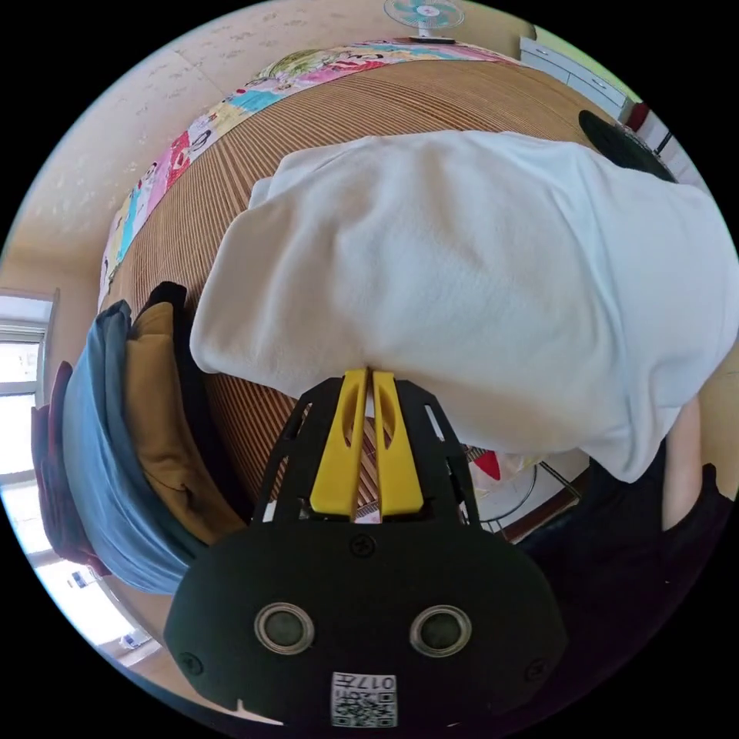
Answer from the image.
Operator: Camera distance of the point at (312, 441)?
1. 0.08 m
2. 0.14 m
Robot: 1. 0.08 m
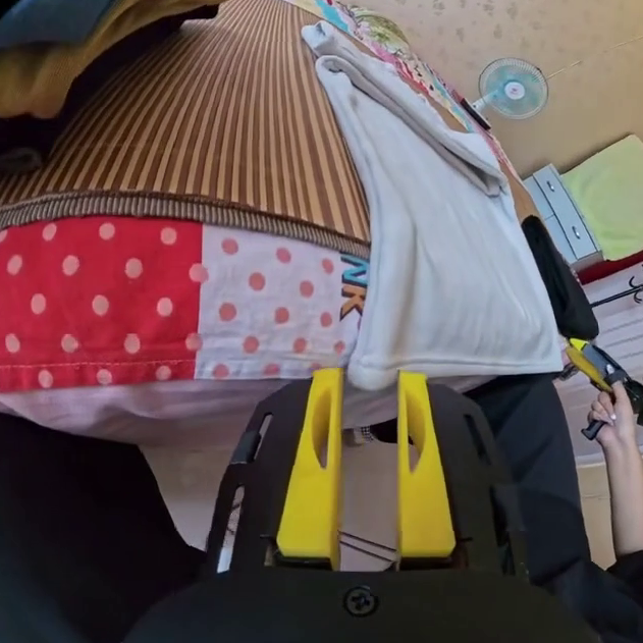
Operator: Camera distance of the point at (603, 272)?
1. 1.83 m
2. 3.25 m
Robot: 1. 1.83 m
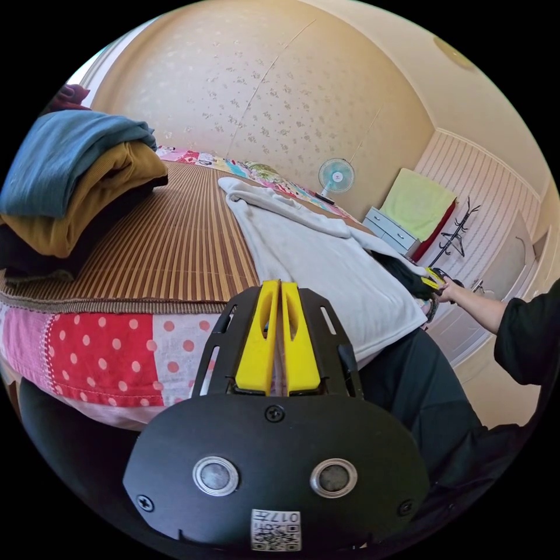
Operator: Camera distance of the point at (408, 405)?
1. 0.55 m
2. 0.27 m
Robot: 2. 0.27 m
